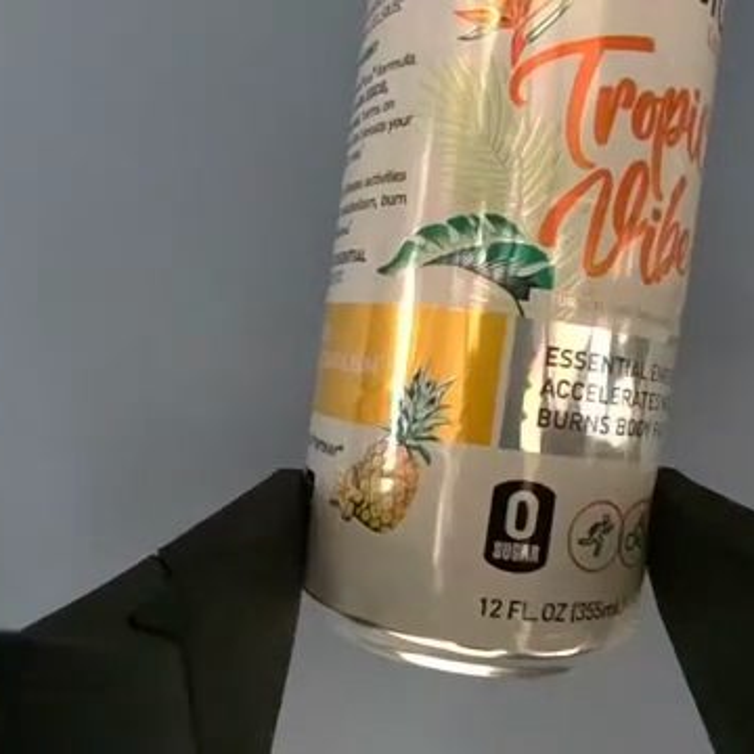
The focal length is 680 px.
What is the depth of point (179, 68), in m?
0.147
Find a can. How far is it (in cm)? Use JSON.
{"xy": [501, 315], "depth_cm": 8.4}
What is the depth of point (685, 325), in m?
0.163
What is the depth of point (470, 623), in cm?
8.4
